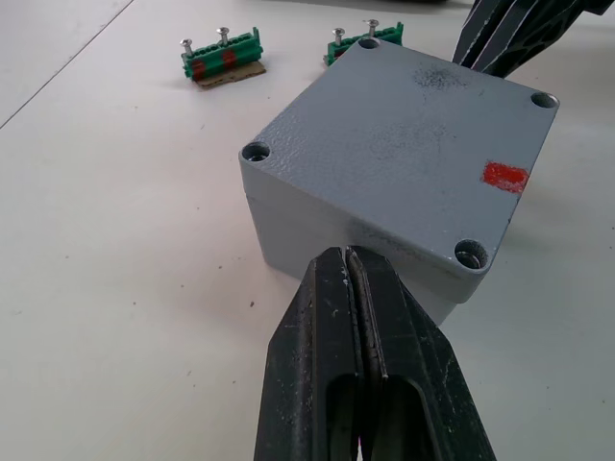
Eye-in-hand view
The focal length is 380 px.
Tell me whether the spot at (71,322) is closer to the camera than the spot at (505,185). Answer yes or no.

no

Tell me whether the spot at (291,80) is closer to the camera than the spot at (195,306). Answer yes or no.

no

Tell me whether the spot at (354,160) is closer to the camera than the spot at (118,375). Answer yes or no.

yes

